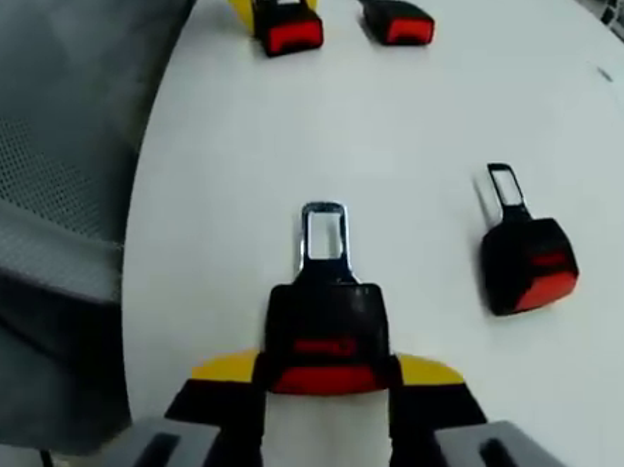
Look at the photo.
The surface at column 151, row 408 sits 116 millimeters from the camera.
The scene depth at the surface at column 287, row 85 is 199 millimeters.
The surface at column 319, row 203 lies at roughly 152 millimeters from the camera.
The surface at column 259, row 309 is at a depth of 137 millimeters.
The distance from the camera to the surface at column 513, row 364 comes out to 119 millimeters.
Of the surface at column 362, row 328 and the surface at column 228, row 198, the one nearer the lens is the surface at column 362, row 328.
